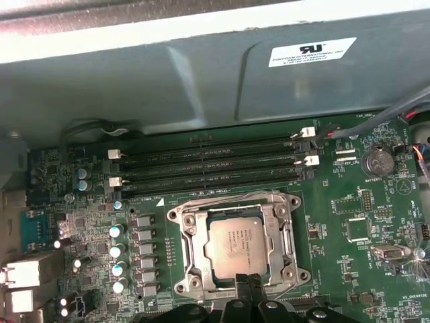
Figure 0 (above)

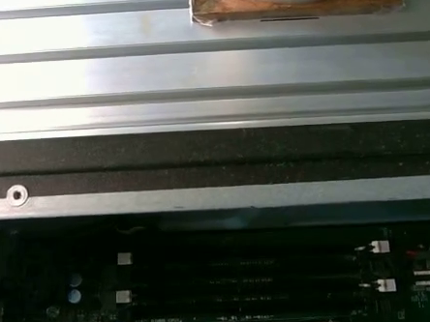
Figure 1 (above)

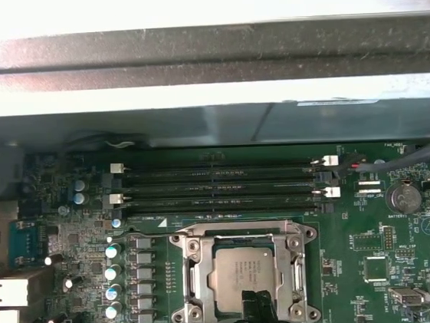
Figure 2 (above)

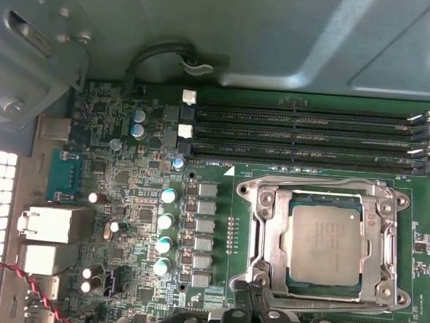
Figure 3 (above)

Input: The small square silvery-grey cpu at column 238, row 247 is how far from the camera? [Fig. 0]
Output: around 7.7 inches
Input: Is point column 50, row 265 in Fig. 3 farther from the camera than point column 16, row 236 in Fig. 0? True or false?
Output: false
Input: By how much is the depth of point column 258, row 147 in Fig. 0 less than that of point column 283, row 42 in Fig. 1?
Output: 3.4 inches
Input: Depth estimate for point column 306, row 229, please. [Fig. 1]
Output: around 9.1 inches
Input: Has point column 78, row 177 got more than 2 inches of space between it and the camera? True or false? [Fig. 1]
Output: true
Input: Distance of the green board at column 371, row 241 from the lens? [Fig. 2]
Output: around 8.3 inches
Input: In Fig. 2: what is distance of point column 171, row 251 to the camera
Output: around 8.5 inches
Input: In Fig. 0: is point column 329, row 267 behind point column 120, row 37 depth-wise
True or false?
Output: true
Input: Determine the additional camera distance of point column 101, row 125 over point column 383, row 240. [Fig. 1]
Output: around 2.2 inches
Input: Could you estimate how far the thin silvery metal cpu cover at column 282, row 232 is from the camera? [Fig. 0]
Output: around 7.7 inches
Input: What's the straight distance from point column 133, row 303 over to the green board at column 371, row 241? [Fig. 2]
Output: around 6.8 inches
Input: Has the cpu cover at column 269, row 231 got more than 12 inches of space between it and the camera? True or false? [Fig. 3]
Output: false
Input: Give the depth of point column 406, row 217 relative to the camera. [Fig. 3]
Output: around 6.8 inches
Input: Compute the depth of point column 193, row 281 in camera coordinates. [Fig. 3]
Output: around 6.4 inches
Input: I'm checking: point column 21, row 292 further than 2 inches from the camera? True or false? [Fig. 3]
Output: true
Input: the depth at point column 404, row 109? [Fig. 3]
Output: around 7.1 inches
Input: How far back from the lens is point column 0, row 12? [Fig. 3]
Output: around 3.6 inches
